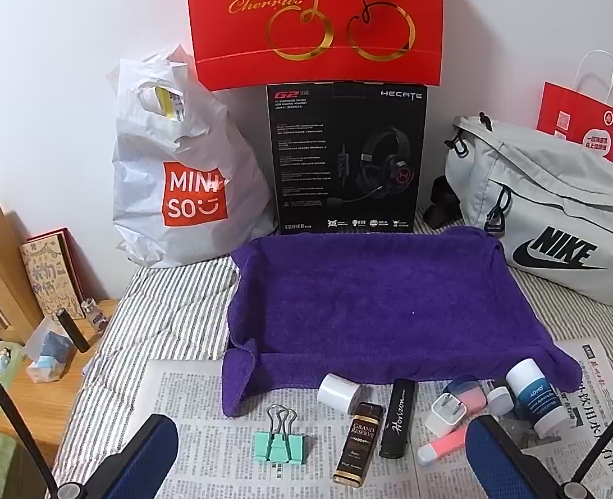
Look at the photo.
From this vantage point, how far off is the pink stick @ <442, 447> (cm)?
Maybe 23.3 cm.
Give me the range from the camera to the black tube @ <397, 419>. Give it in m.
Around 0.261 m.
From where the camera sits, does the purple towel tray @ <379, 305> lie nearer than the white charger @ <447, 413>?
no
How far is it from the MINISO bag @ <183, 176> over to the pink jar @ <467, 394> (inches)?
Estimated: 15.8 in.
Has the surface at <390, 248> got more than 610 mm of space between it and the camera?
no
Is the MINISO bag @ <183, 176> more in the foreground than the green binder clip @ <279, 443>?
no
